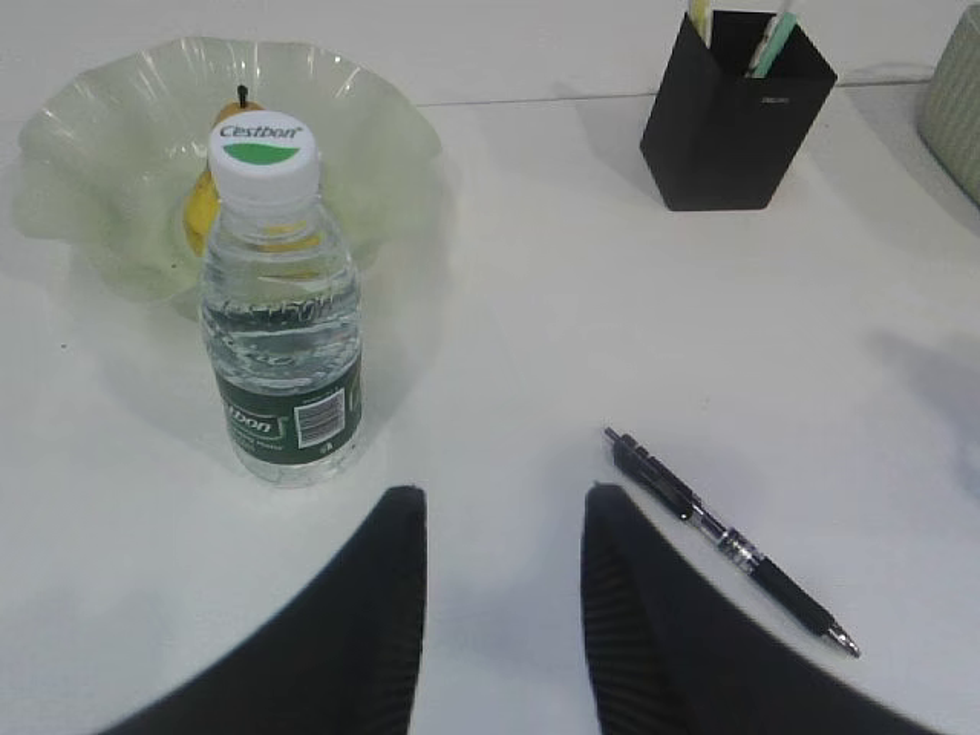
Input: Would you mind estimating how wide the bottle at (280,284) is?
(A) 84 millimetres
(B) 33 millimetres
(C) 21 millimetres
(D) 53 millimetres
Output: D
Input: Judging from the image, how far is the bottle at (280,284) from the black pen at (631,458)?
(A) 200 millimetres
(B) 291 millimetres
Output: A
